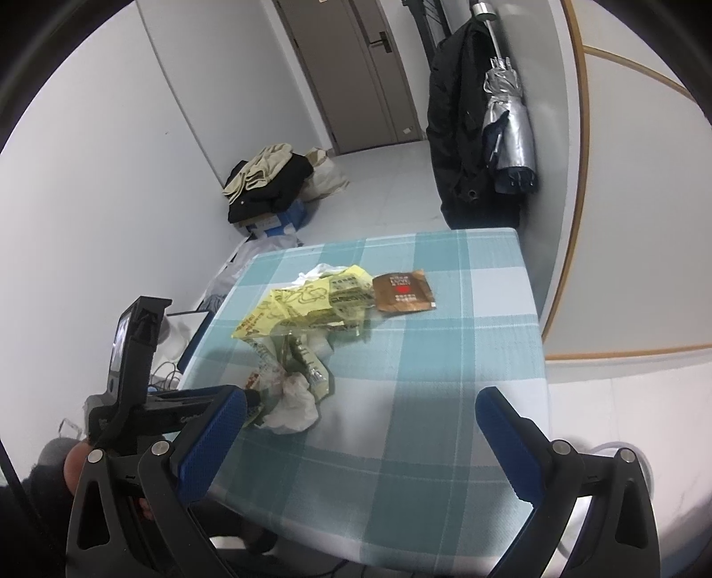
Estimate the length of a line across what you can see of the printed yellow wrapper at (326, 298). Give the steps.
Physical span ≈ 13.6 cm
Edge pixels: (255, 308), (372, 293)
Span in pixels = √((372 - 255)² + (308 - 293)²) = 118 px
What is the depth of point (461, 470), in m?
0.174
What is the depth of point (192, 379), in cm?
32.3
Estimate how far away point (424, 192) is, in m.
1.353
